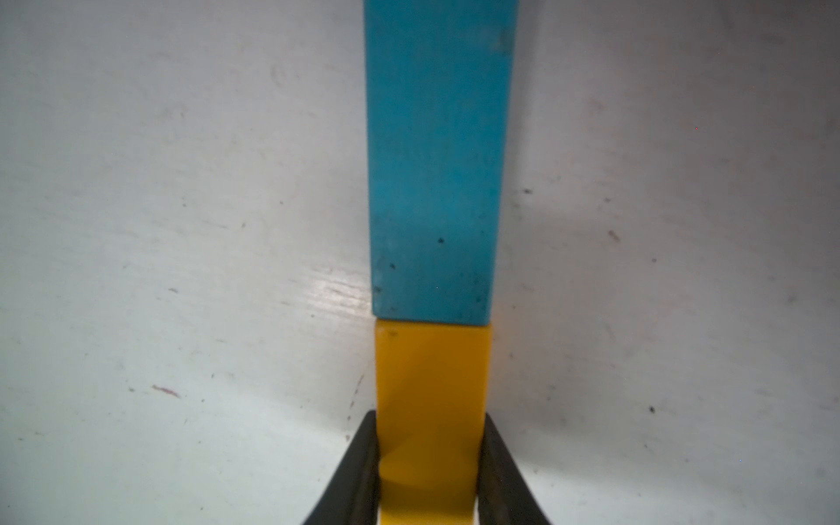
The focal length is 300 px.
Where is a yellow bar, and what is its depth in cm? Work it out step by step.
Pixel: (433, 359)
Edge pixels: (376, 422), (483, 422)
Size in pixels = 483 − 376 = 107 px
Physical size ≈ 2.9 cm
Distance = focal length × physical size / size in pixels = 300 × 2.9 / 107 = 8.1 cm
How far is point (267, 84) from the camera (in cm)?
7.2
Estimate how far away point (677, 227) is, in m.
0.074
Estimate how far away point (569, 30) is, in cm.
6.6
